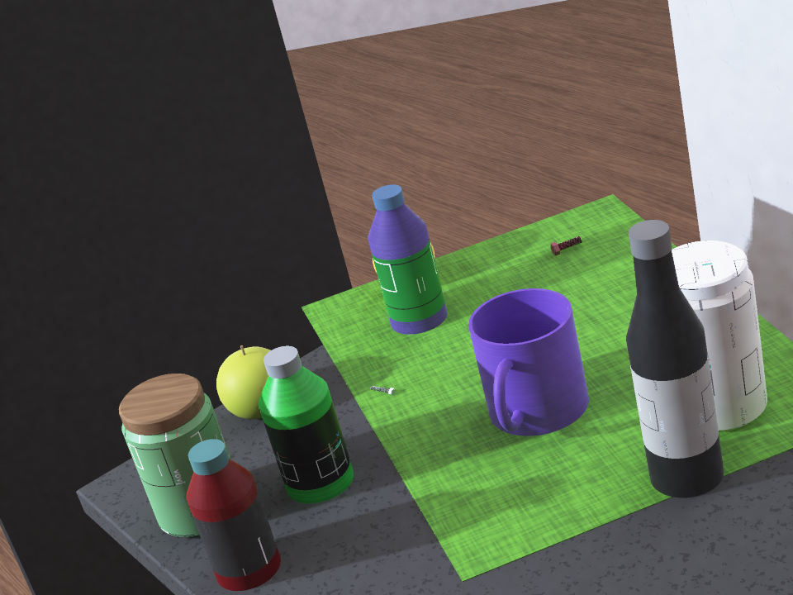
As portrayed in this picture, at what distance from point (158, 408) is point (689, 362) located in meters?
0.44

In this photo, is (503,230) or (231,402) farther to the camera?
(503,230)

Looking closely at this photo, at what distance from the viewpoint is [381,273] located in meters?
1.44

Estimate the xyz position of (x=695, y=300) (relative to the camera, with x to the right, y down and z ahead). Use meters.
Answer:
(0.239, 0.002, 1.156)

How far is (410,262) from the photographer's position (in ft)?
4.68

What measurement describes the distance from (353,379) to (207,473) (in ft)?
1.00

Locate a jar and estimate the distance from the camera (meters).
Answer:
(166, 442), 1.202 meters

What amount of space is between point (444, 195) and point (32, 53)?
1.80m

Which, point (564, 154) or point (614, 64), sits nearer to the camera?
point (564, 154)

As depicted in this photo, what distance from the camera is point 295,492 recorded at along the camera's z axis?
1265mm

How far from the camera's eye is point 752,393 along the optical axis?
1202 mm

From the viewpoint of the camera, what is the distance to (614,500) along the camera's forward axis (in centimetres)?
117.5

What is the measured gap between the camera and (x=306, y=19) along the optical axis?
4353 millimetres

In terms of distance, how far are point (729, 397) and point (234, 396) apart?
462mm

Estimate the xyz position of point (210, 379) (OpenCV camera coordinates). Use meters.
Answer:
(-0.239, 0.106, 1.854)

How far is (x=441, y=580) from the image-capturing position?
3.739 ft

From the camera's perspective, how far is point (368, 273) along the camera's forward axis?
10.081 feet
